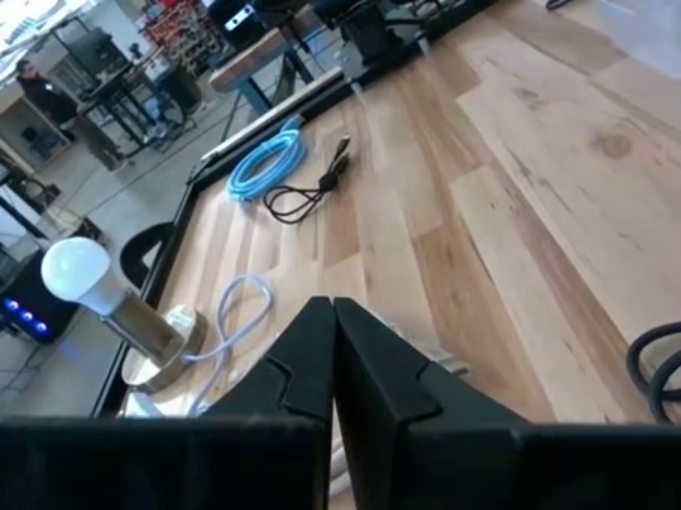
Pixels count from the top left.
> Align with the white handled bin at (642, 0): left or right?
Going by the photo, right.
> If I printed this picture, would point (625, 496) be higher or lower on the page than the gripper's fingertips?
Point (625, 496) is lower in the picture.
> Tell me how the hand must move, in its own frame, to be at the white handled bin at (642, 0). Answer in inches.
The gripper should go 8.7in to the right, 3.9in up and 10.1in forward.
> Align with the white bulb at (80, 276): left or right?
Going by the photo, left.
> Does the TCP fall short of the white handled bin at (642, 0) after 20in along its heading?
no
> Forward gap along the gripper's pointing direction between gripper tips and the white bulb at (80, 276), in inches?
Looks like 11.6in.
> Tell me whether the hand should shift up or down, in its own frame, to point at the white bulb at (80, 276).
To aim directly at the white bulb at (80, 276), the end effector must shift, in its own frame, down.
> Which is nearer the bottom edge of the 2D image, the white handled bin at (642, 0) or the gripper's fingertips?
The gripper's fingertips are closer to the bottom edge than the white handled bin at (642, 0).
